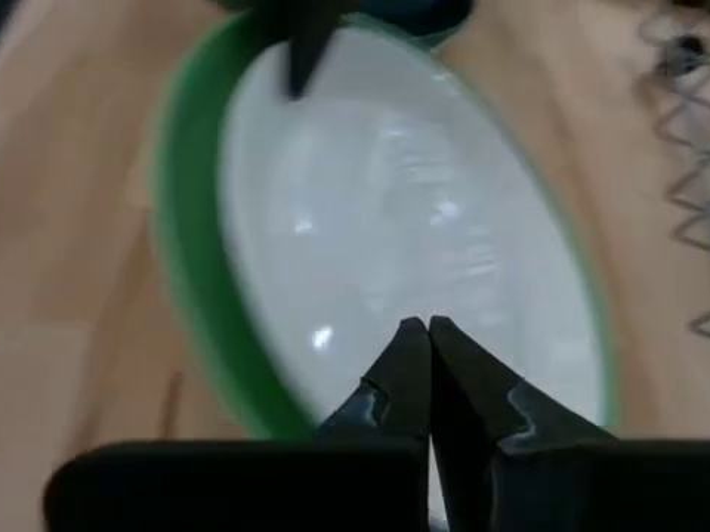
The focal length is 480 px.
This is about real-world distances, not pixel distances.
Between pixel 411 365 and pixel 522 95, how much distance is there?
1.291ft

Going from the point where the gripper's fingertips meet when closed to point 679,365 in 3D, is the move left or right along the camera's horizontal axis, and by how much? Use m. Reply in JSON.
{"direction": "right", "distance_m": 0.193}

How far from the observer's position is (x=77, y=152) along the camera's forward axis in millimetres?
289

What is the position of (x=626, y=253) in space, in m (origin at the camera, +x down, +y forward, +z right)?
(-0.009, 0.337, 0.198)

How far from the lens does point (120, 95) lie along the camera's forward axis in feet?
1.043

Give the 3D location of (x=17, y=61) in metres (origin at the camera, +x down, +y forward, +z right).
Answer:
(-0.130, 0.315, -0.214)

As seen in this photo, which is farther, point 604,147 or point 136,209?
point 604,147

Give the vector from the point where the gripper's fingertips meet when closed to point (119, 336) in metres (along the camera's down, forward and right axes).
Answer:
(0.016, 0.132, -0.132)

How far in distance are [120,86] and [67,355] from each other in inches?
7.26

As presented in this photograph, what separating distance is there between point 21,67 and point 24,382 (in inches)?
8.22

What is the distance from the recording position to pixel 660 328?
0.309 meters

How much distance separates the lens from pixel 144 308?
25.0 cm

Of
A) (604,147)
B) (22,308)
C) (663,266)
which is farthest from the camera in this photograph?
(604,147)

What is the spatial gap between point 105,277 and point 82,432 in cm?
7.8

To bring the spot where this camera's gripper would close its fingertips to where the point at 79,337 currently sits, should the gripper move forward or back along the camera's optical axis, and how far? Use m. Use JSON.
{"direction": "forward", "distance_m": 0.128}

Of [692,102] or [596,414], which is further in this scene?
[692,102]

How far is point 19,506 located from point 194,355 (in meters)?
0.087

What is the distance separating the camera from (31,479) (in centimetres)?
20.5

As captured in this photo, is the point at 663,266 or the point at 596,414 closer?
the point at 596,414

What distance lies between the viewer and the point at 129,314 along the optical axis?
24.7 cm

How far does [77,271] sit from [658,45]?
0.598 m

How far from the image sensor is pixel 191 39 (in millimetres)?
358

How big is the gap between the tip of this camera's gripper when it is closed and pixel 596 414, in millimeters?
133

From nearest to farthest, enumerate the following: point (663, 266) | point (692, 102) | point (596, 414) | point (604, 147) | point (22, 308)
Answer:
1. point (596, 414)
2. point (22, 308)
3. point (663, 266)
4. point (604, 147)
5. point (692, 102)

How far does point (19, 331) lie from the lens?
0.765ft

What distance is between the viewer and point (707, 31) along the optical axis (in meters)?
0.554

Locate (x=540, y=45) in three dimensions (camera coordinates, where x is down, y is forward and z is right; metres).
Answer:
(-0.217, 0.458, 0.182)
